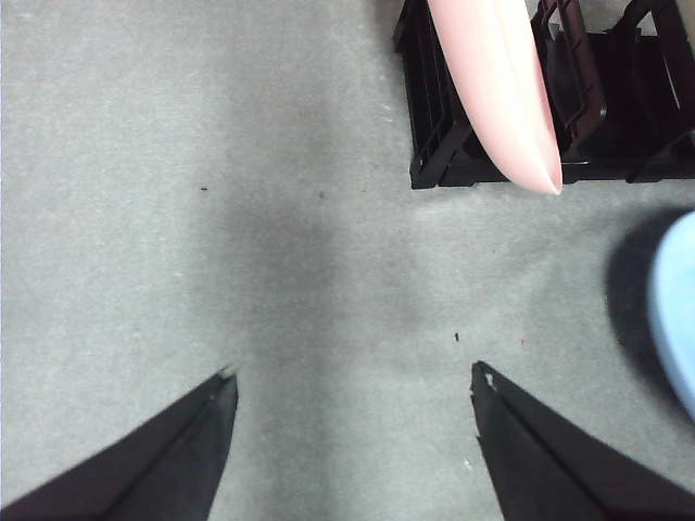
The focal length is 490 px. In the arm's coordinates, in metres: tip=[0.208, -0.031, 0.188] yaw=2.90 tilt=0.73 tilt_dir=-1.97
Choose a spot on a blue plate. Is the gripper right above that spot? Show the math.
Blue plate: at (679, 315)
Spot straight below the gripper: (316, 420)
Gap right in the image ≈ 0.239 m
Gap up in the image ≈ 0.067 m
Image right, in the arm's axes = (cos(yaw), sin(yaw)) = (cos(2.90), sin(2.90)) = (-0.971, 0.239)
Image up, in the arm's axes = (-sin(yaw), cos(yaw)) = (-0.239, -0.971)
Move = gap right × image right + gap up × image up = 0.239 × (-0.971, 0.239) + 0.067 × (-0.239, -0.971) = (-0.248, -0.008) m
New position = tip + move = (0.208, -0.031) + (-0.248, -0.008) = (-0.040, -0.039) m
Length of the move = √((-0.248)² + (-0.008)²) = 0.248 m
Lined up (within 0.02 m)? 0.248 ≥ 0.02, so no
